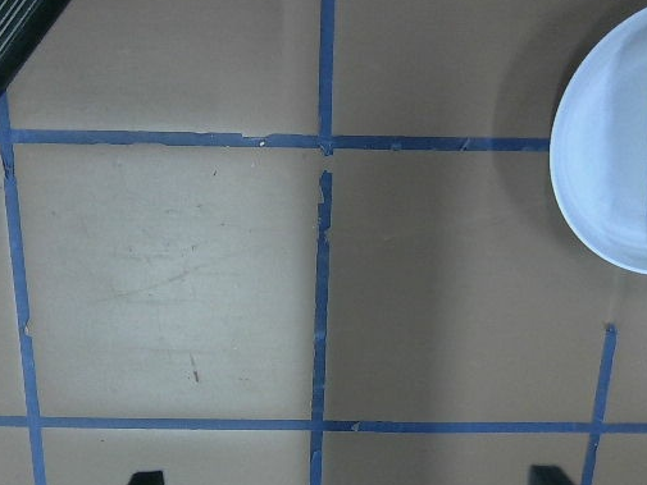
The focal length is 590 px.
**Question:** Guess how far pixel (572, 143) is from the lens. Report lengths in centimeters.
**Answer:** The camera is 45.1 cm from pixel (572, 143).

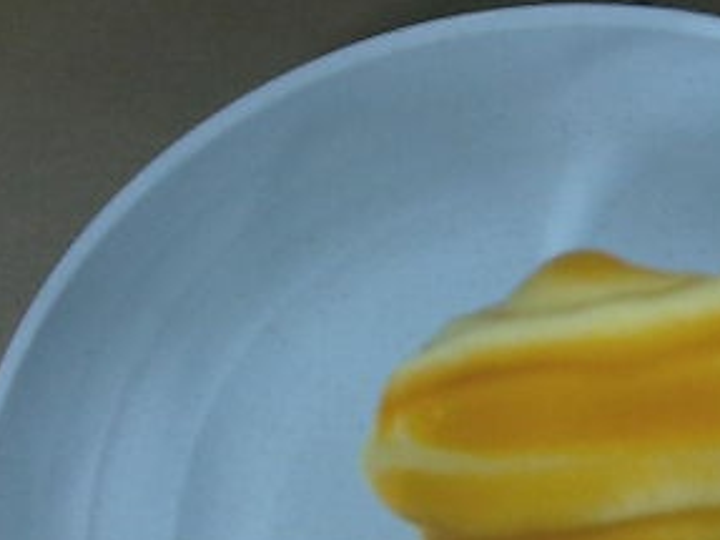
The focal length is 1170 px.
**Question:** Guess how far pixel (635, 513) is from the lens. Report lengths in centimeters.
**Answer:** The camera is 12.2 cm from pixel (635, 513).

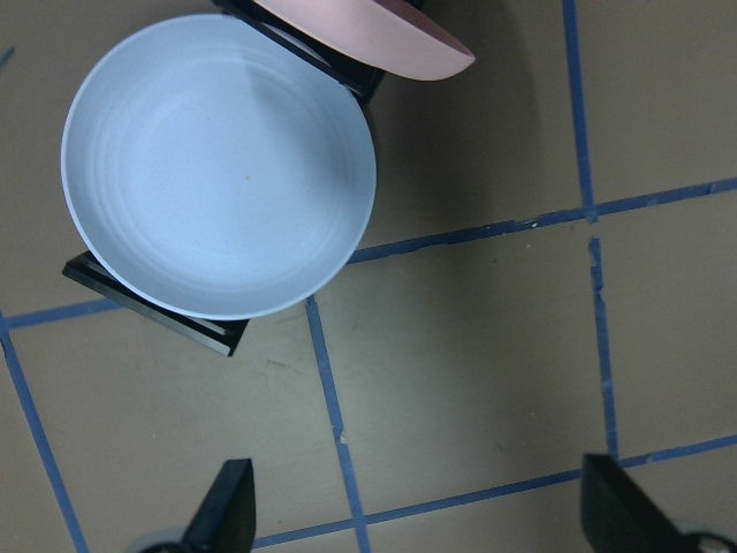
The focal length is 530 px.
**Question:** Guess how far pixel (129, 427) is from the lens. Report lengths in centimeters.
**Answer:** The camera is 44.4 cm from pixel (129, 427).

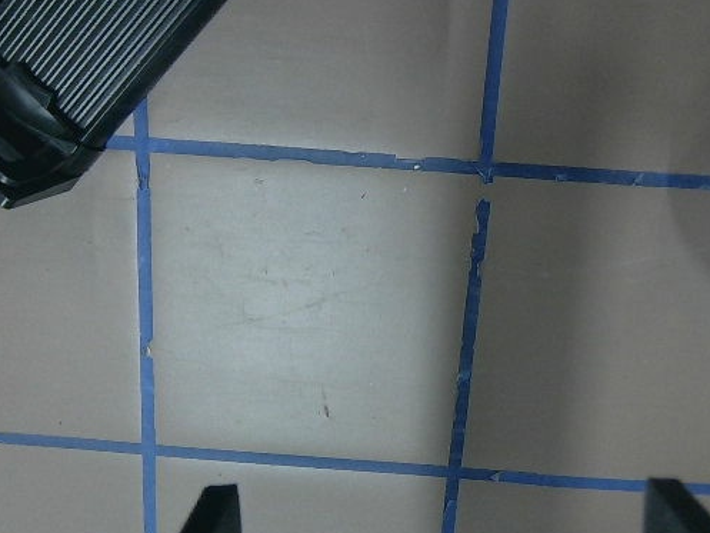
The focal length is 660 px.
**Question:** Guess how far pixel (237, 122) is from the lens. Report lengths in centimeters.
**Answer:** The camera is 45.7 cm from pixel (237, 122).

